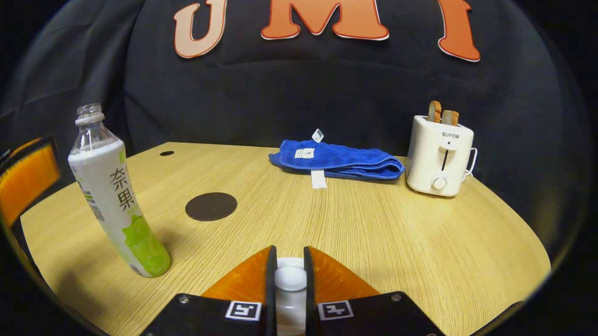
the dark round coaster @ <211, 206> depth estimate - 32.8 cm
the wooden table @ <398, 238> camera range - 25.2 cm
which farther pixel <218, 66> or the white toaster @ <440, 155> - Pixel <218, 66>
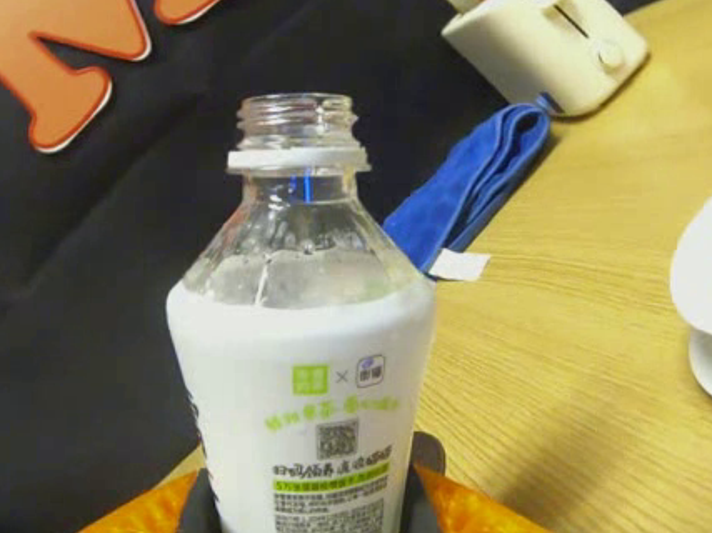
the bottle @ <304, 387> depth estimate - 9.2 cm
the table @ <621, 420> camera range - 20.3 cm
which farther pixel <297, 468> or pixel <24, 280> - Pixel <24, 280>
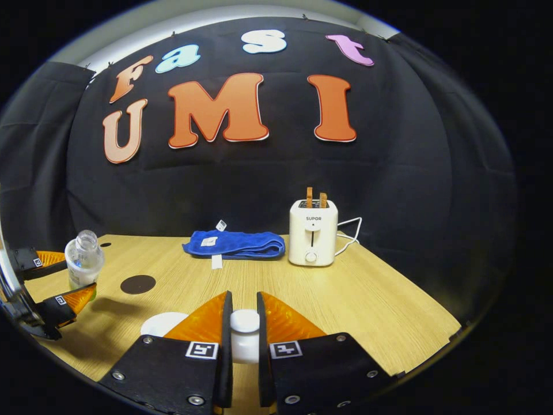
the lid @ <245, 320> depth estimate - 10.3 cm
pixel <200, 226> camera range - 65.6 cm
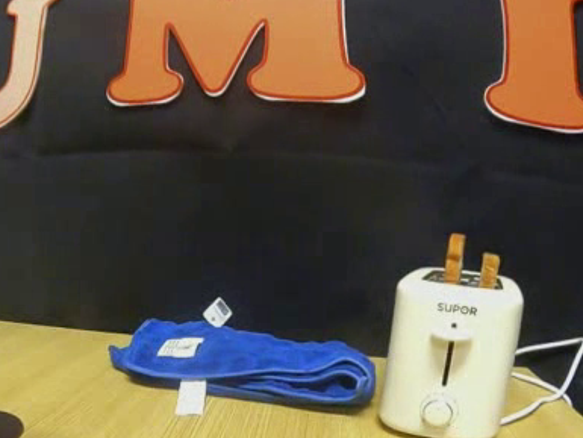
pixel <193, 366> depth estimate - 53.9 cm
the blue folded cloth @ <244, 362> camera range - 53.2 cm
